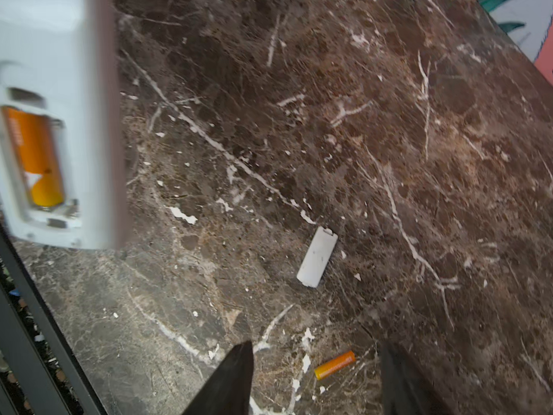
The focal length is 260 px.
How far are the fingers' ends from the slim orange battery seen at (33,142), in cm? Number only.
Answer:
14.0
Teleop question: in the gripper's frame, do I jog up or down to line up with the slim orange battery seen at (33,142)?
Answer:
up
